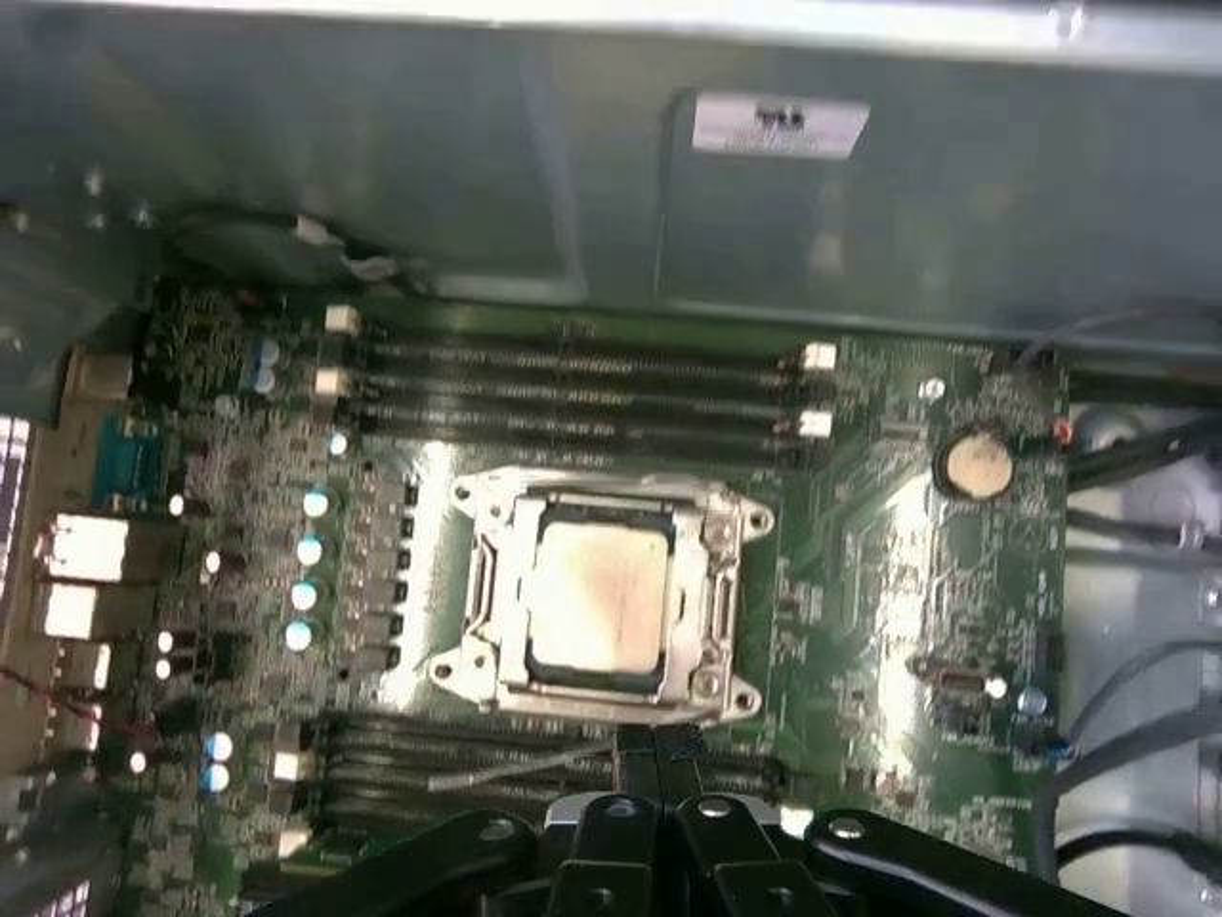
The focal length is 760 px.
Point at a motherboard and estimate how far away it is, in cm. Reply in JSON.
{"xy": [482, 535], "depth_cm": 24.1}
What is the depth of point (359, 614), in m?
0.242
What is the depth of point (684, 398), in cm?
24.5
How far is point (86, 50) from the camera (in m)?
0.124
